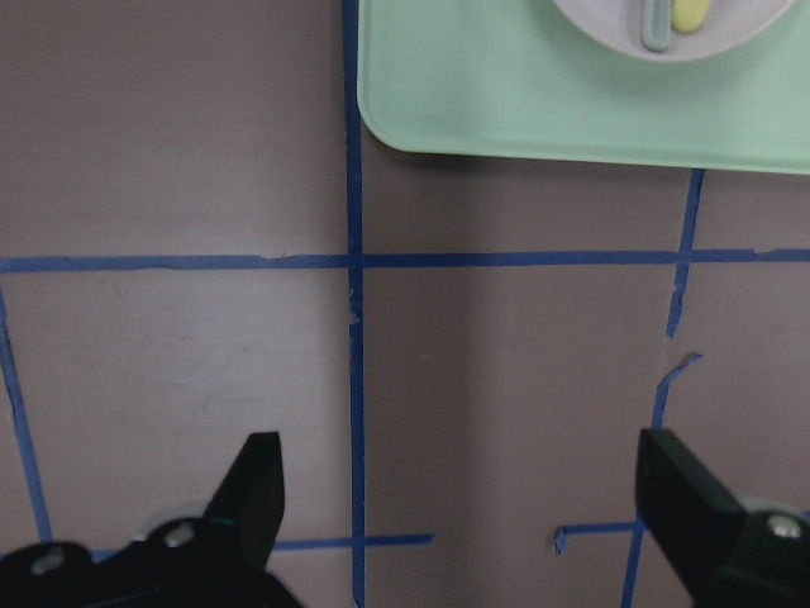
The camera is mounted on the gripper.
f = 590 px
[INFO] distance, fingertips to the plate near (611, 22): 0.313 m.
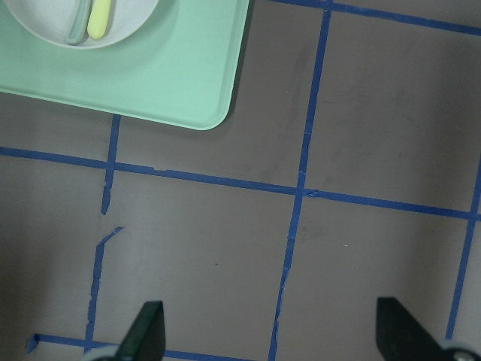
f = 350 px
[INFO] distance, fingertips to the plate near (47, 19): 0.447 m.
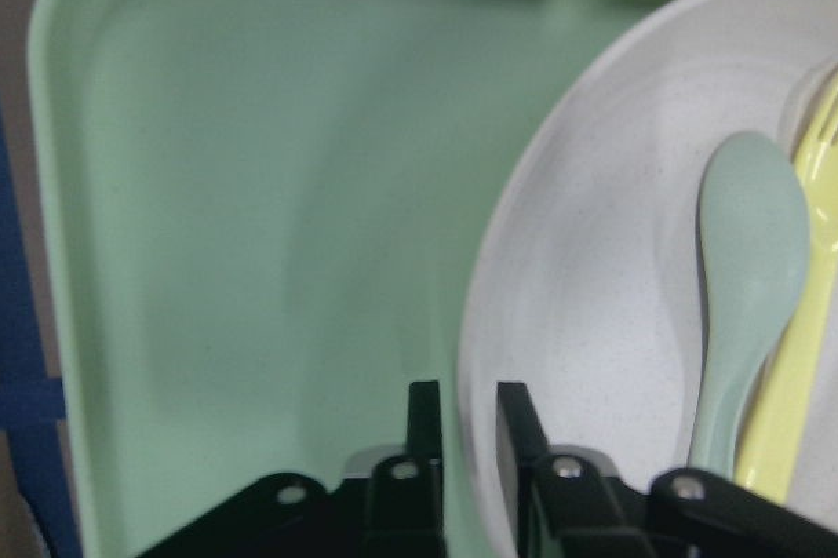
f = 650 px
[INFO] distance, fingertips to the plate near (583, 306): 0.047 m.
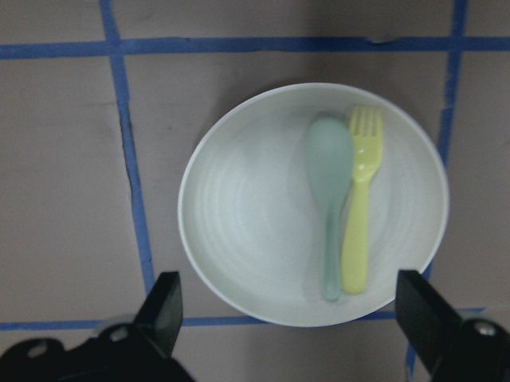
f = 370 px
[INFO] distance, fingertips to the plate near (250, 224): 0.152 m.
